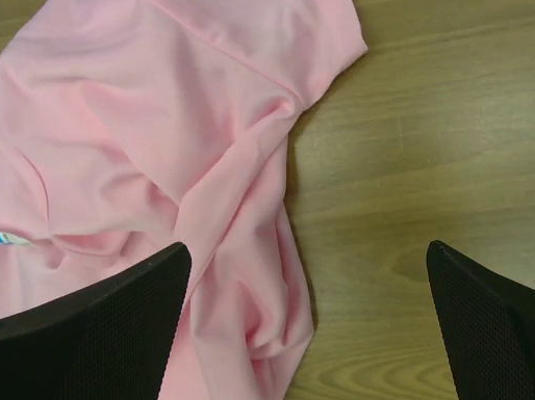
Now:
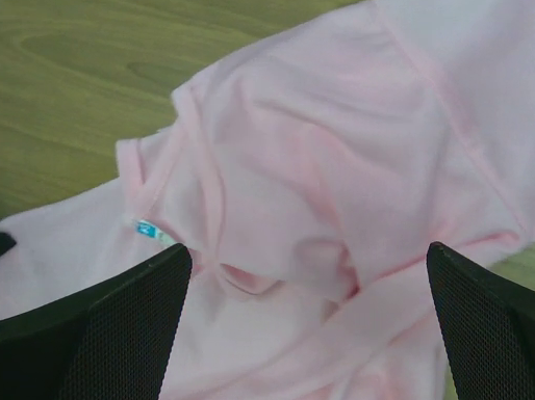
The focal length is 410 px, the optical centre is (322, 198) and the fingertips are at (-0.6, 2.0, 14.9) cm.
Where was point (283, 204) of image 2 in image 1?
[85, 161]
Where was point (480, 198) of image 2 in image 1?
[243, 81]
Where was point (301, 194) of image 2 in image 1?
[95, 146]
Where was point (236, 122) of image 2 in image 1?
[21, 108]
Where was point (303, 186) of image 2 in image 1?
[94, 139]
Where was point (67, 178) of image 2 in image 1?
out of view
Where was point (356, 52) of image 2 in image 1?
[88, 1]
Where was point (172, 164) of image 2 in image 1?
out of view
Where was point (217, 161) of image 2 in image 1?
[21, 150]
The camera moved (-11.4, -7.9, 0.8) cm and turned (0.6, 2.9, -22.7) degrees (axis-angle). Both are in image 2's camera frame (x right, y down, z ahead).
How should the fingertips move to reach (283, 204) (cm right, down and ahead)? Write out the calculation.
Same point in image 1: (85, 161)
Lens distortion: small
With the camera's turn undone = (85, 161) rotated by (-0.6, -2.9, 22.7) degrees = (91, 69)
Shift in x = 91 − 283 = -192 px
Pixels from centre = 91 − 322 = -231 px
Depth = (focal length × move right − pixels from centre × move ahead) ÷ shift = (410 × (-11.4) − (-231) × 0.8) ÷ (-192) = (-4674 − (-184.8)) ÷ (-192) = -4489.2 ÷ (-192) = 23.4 cm
Right of the camera = (x − centre x) × depth ÷ focal length = (283 − 322) × 23.4 ÷ 410 = -2.2 cm
Down from the camera = (y − centre y) × depth ÷ focal length = (204 − 198) × 23.4 ÷ 410 = 0.3 cm
Offset = (right, down, depth) − fingertips = (-2.2, 0.3, 23.4) − (-0.6, 2.0, 14.9) = (-1.6, -1.7, 8.5) cm
Is that point where the fingertips would close? no
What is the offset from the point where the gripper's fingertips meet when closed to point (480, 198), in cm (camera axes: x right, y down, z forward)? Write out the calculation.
Same point in image 1: (243, 81)
Lens distortion: small
With the camera's turn undone = (243, 81) rotated by (-0.6, -2.9, 22.7) degrees = (273, 59)
Shift in x = 273 − 480 = -207 px
Pixels from centre = 273 − 322 = -49 px
Depth = (focal length × move right − pixels from centre × move ahead) ÷ shift = (410 × (-11.4) − (-49) × 0.8) ÷ (-207) = (-4674 − (-39.2)) ÷ (-207) = -4634.8 ÷ (-207) = 22.4 cm
Right of the camera = (x − centre x) × depth ÷ focal length = (480 − 322) × 22.4 ÷ 410 = 8.6 cm
Down from the camera = (y − centre y) × depth ÷ focal length = (198 − 198) × 22.4 ÷ 410 = 0.0 cm
Offset = (right, down, depth) − fingertips = (8.6, 0.0, 22.4) − (-0.6, 2.0, 14.9) = (9.2, -2.0, 7.5) cm
Is that point where the fingertips would close? no
